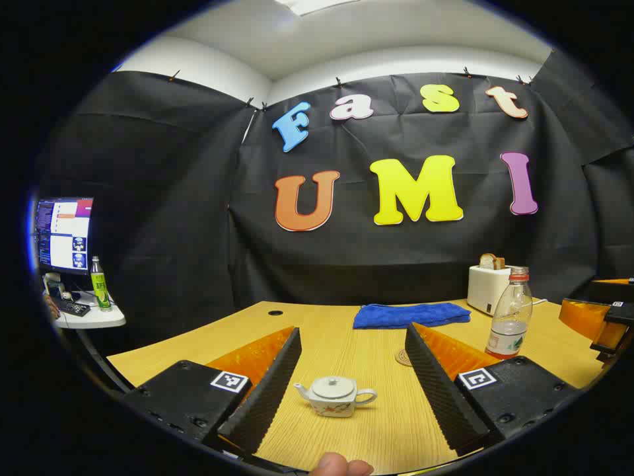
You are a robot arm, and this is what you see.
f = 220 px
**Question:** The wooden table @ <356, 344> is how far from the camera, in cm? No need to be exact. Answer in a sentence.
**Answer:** The wooden table @ <356, 344> appears at a camera distance of 42 cm.

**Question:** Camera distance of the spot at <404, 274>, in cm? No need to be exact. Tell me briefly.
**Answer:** The depth of the spot at <404, 274> is 69 cm.

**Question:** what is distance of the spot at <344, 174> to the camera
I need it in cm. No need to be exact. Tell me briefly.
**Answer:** The spot at <344, 174> sits 84 cm from the camera.

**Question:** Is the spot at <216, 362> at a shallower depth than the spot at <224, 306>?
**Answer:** Yep

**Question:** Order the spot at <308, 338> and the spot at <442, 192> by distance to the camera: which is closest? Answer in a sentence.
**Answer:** The nearer to the camera, of the spot at <308, 338> and the spot at <442, 192>, is the spot at <308, 338>.

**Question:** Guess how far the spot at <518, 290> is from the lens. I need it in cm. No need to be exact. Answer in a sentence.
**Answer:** Measured from the camera, the spot at <518, 290> is 15 cm away.

